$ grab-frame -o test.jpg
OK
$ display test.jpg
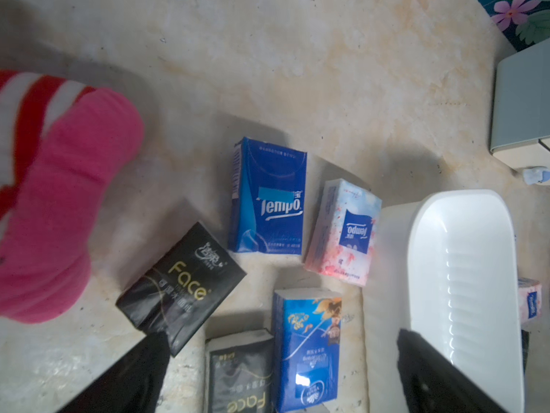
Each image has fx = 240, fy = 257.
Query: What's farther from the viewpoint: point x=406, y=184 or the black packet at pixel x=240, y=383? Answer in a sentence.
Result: Point x=406, y=184 is the farther one.
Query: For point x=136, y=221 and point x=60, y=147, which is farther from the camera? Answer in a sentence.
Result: Point x=136, y=221, it's more distant.
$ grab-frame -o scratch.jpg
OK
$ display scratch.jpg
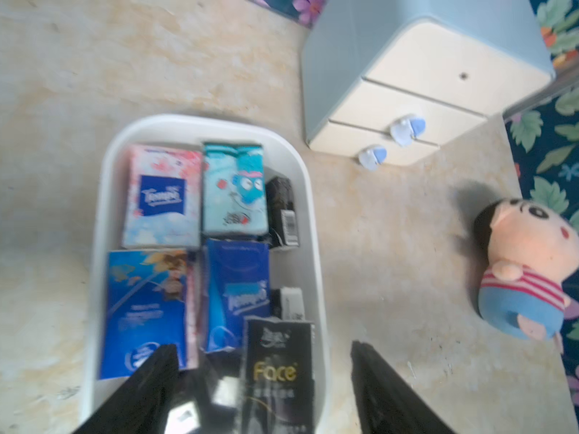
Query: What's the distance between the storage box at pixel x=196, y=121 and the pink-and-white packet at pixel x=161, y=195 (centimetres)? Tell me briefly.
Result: Around 6.5 cm, point to point.
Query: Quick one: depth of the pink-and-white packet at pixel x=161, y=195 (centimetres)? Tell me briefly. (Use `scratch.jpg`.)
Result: 17.0 cm.
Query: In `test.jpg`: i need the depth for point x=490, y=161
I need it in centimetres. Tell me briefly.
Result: 34.3 cm or so.
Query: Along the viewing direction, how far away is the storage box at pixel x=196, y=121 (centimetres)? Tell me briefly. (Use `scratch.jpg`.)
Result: Roughly 19.2 cm.
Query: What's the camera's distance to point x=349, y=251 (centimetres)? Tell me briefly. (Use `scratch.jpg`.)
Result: About 30.4 cm from the camera.
